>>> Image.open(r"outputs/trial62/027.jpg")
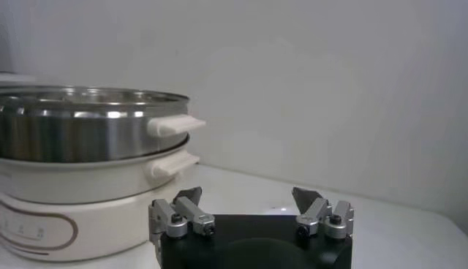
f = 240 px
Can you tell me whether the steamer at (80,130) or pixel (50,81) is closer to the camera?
From the camera's viewpoint, the closer of the steamer at (80,130) and pixel (50,81) is the steamer at (80,130).
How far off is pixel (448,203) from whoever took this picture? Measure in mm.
From where the picture was taken, pixel (448,203) is about 535mm away.
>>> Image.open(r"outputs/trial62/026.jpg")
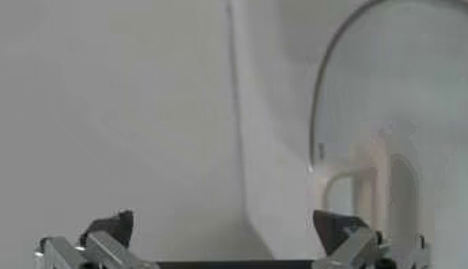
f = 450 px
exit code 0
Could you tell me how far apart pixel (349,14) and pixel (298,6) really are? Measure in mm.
The actual distance between pixel (349,14) and pixel (298,6) is close to 95mm.
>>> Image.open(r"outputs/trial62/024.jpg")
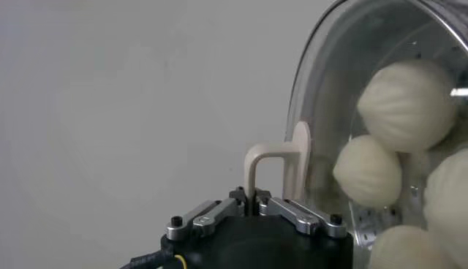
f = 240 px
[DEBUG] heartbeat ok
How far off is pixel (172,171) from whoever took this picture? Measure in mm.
Relative to the camera, pixel (172,171) sits at a depth of 543mm.
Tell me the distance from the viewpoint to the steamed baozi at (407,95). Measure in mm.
The scene depth at the steamed baozi at (407,95) is 185mm.
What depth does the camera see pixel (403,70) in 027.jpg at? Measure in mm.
The distance from the camera to pixel (403,70) in 027.jpg comes out to 519mm.
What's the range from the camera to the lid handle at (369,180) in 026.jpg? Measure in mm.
The range from the camera to the lid handle at (369,180) in 026.jpg is 312mm.
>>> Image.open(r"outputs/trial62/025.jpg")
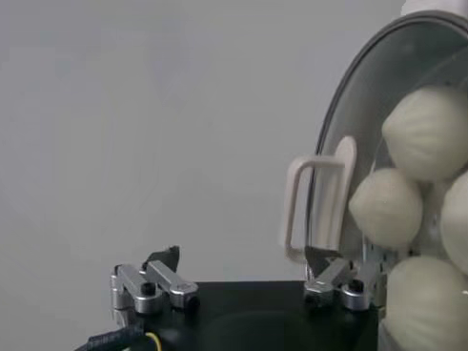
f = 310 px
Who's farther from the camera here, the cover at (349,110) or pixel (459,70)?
Of the cover at (349,110) and pixel (459,70), the camera is farther from the cover at (349,110).
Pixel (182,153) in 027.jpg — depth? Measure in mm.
In camera coordinates, pixel (182,153) in 027.jpg has a depth of 390mm.
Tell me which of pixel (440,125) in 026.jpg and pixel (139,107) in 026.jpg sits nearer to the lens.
Looking at pixel (440,125) in 026.jpg and pixel (139,107) in 026.jpg, what sits nearer the lens is pixel (440,125) in 026.jpg.
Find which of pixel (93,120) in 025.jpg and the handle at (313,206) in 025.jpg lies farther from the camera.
Between pixel (93,120) in 025.jpg and the handle at (313,206) in 025.jpg, the object deeper in the scene is pixel (93,120) in 025.jpg.
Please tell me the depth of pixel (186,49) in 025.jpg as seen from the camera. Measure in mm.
Looking through the camera, pixel (186,49) in 025.jpg is about 556mm away.
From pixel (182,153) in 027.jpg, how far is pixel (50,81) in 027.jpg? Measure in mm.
Measured in 3D, the distance from pixel (182,153) in 027.jpg to pixel (50,81) in 027.jpg is 839mm.
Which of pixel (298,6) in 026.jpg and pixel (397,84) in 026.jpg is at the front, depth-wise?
Of pixel (298,6) in 026.jpg and pixel (397,84) in 026.jpg, the camera is closer to pixel (397,84) in 026.jpg.
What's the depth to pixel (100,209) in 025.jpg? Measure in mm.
The photo places pixel (100,209) in 025.jpg at a depth of 578mm.
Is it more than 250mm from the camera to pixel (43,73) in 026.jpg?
yes
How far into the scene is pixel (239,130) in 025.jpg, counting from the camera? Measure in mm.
Pixel (239,130) in 025.jpg is at a depth of 572mm.
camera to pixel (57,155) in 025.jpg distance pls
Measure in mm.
From the lens, pixel (57,155) in 025.jpg is about 568mm away.
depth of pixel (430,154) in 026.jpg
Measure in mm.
The range from the camera to pixel (430,154) in 026.jpg is 290mm.
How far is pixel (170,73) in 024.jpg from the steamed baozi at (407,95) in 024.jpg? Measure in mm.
Pixel (170,73) in 024.jpg and the steamed baozi at (407,95) in 024.jpg sit about 436mm from each other.
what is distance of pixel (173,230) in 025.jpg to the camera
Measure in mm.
Pixel (173,230) in 025.jpg has a depth from the camera of 585mm.
